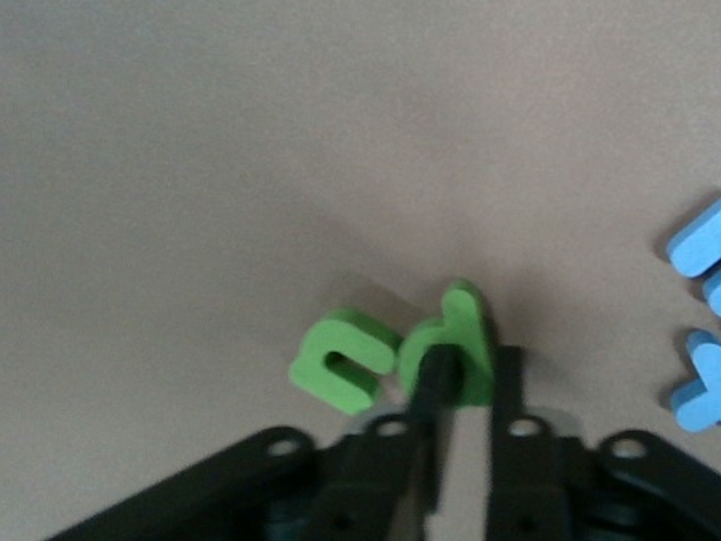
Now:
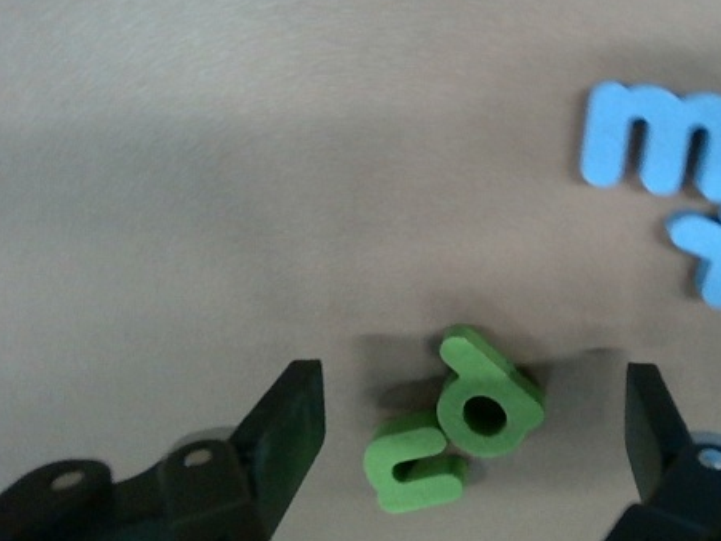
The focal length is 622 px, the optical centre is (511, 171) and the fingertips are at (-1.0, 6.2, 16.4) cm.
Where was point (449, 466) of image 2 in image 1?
[370, 386]
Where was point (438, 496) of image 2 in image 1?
[341, 401]
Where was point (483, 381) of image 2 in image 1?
[462, 344]
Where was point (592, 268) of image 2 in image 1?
[609, 321]
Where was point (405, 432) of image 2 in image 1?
[366, 335]
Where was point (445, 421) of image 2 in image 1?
[405, 353]
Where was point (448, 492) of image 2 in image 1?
[352, 404]
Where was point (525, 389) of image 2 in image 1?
[487, 375]
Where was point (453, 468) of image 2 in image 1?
[372, 390]
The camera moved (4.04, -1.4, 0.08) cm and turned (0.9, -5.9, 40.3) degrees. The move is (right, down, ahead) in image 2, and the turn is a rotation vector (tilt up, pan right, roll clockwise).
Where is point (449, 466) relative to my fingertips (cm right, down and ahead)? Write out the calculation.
Same point in image 1: (370, 386)
Lens distortion: small
Without the rotation = (370, 386) rotated by (-0.9, 5.9, -40.3) degrees = (605, 414)
Parallax in x = 605 - 449 = 156 px
Pixels from centre = 605 - 511 = 94 px
Depth = (focal length × move right - pixels from centre × move ahead) / parallax = (622 × 4.04 - 94 × 0.08) / 156 = (2512.88 - 7.52) / 156 = 2505.36 / 156 = 16.1 cm
Right of the camera = (x - centre x) × depth / focal length = (449 - 511) × 16.1 / 622 = -1.6 cm
Down from the camera = (y - centre y) × depth / focal length = (466 - 171) × 16.1 / 622 = 7.6 cm
From the fingertips = (right, down, depth) - fingertips = (-1.6, 7.6, 16.1) - (-1.0, 6.2, 16.4) = (-0.6, 1.4, -0.3) cm
Would closing now pinch that exact spot? maybe
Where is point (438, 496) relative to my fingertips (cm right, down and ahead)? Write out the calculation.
Same point in image 1: (341, 401)
Lens distortion: small
Without the rotation = (341, 401) rotated by (-0.9, 5.9, -40.3) degrees = (592, 443)
Parallax in x = 592 - 438 = 154 px
Pixels from centre = 592 - 511 = 81 px
Depth = (focal length × move right - pixels from centre × move ahead) / parallax = (622 × 4.04 - 81 × 0.08) / 154 = (2512.88 - 6.48) / 154 = 2506.4 / 154 = 16.3 cm
Right of the camera = (x - centre x) × depth / focal length = (438 - 511) × 16.3 / 622 = -1.9 cm
Down from the camera = (y - centre y) × depth / focal length = (496 - 171) × 16.3 / 622 = 8.5 cm
From the fingertips = (right, down, depth) - fingertips = (-1.9, 8.5, 16.3) - (-1.0, 6.2, 16.4) = (-0.9, 2.3, -0.1) cm
Would closing now pinch that exact spot? no
